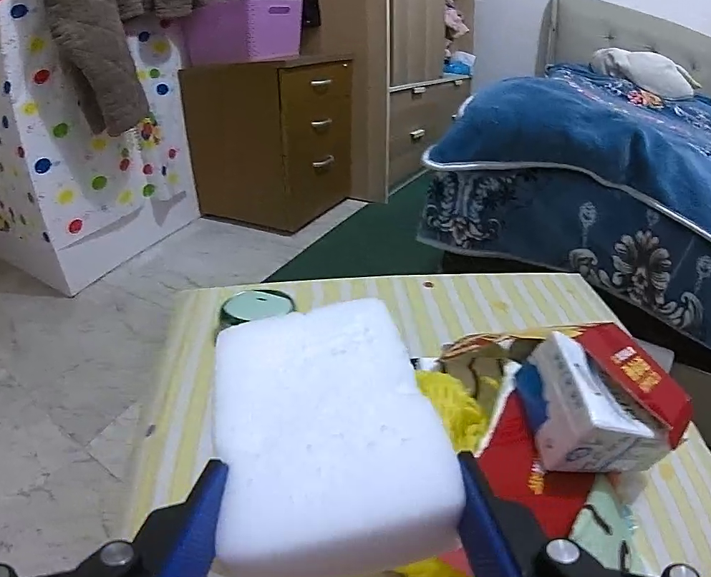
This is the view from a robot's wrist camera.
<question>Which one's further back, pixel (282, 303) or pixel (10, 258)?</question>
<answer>pixel (10, 258)</answer>
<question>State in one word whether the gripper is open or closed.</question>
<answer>Open</answer>
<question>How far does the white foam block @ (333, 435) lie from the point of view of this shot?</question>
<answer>approximately 11.5 centimetres</answer>
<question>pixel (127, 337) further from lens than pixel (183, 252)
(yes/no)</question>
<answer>no</answer>
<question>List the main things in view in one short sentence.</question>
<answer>A white block, a striped table, some packaging, a chest of drawers, a wardrobe and a bed are in view.</answer>
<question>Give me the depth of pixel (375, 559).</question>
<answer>approximately 9.5 centimetres</answer>
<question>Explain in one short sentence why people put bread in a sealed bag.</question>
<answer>A sealed bag keeps bread from drying out too quickly.</answer>
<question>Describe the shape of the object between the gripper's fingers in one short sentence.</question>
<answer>It is a rectangular block with rounded edges.</answer>
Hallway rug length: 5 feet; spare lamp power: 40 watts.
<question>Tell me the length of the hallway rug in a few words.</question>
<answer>5 feet.</answer>
